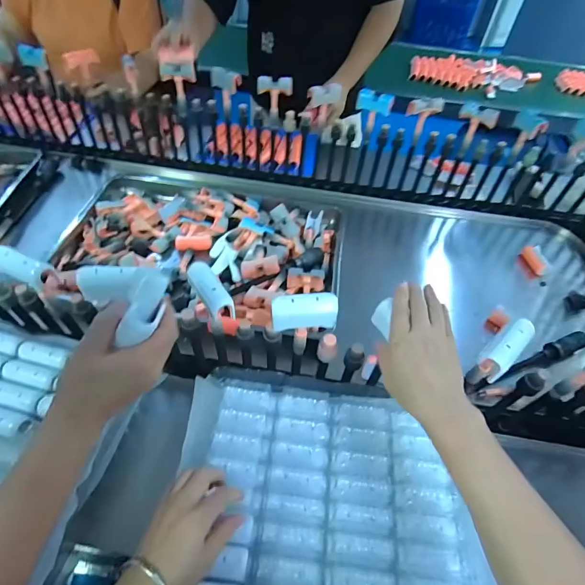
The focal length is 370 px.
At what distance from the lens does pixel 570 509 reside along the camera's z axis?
57.1 cm

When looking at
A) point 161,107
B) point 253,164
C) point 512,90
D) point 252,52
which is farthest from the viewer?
point 512,90

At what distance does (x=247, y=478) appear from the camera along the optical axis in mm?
460

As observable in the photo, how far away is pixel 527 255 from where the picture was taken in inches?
33.97

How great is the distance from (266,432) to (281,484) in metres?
0.07

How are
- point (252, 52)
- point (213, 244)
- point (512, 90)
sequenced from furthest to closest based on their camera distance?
point (512, 90) → point (252, 52) → point (213, 244)

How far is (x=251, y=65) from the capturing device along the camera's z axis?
45.29 inches

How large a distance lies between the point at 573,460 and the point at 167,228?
875mm

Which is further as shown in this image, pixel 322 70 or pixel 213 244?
pixel 322 70

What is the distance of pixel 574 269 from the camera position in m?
0.90

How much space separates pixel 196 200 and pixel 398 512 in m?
0.72

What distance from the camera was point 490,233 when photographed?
1022 mm

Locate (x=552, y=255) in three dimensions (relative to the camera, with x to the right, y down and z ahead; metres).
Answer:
(0.665, -0.095, 0.937)

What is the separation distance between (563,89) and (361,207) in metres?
1.35

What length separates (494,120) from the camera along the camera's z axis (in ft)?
2.55

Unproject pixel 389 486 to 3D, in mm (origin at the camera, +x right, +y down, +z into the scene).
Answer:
(122, 242, 458)

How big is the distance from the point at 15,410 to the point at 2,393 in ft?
0.10

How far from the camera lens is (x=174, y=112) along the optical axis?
35.79 inches

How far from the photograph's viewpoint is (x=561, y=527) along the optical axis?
0.28 m

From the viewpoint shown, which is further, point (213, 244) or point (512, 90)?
point (512, 90)

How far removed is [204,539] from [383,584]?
0.20m

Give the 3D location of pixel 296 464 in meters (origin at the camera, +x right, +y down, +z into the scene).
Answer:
(0.005, 0.224, 0.476)

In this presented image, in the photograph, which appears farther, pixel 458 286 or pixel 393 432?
pixel 458 286
